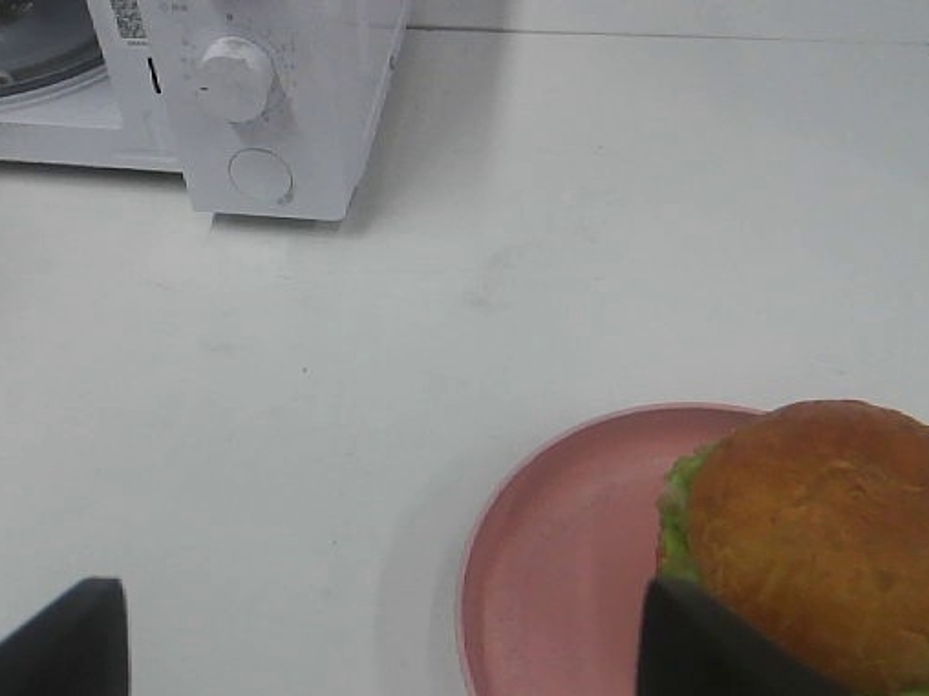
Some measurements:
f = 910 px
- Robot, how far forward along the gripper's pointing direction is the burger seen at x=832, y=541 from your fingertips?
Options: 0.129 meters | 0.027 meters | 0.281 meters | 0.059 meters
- 0.129 meters
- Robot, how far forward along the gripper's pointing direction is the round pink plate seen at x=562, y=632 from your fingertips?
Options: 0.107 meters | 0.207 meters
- 0.207 meters
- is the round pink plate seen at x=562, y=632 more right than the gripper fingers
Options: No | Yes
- Yes
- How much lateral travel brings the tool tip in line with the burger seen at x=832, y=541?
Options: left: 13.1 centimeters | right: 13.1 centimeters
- right: 13.1 centimeters
